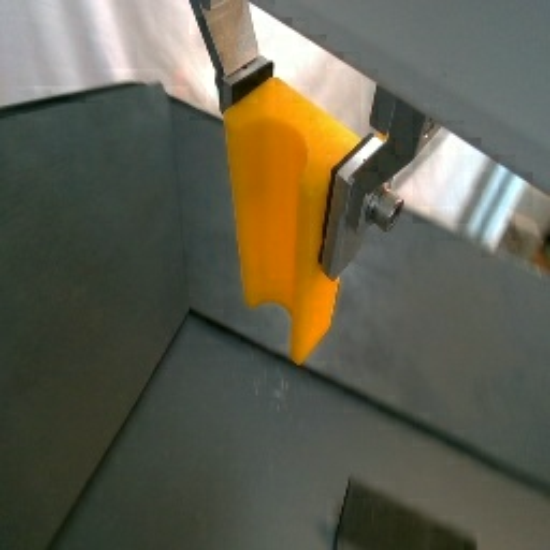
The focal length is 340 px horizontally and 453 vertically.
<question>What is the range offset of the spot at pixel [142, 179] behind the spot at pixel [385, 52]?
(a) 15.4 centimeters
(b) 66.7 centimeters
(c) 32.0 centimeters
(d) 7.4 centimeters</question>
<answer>(c) 32.0 centimeters</answer>
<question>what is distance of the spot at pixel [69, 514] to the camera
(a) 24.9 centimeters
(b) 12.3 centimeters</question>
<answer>(a) 24.9 centimeters</answer>
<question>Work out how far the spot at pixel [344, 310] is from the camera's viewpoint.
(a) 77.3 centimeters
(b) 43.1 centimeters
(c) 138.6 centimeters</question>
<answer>(b) 43.1 centimeters</answer>
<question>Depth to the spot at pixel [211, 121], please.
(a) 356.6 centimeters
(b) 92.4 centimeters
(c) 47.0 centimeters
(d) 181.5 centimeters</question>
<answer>(c) 47.0 centimeters</answer>
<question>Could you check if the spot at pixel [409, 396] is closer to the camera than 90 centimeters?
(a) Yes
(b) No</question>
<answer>(a) Yes</answer>
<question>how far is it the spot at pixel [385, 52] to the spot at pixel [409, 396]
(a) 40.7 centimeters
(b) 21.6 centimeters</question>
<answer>(a) 40.7 centimeters</answer>
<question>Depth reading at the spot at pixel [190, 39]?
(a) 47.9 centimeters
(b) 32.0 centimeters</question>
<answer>(a) 47.9 centimeters</answer>
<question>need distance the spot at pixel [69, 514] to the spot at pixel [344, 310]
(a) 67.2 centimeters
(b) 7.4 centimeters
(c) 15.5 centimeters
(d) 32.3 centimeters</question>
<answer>(d) 32.3 centimeters</answer>
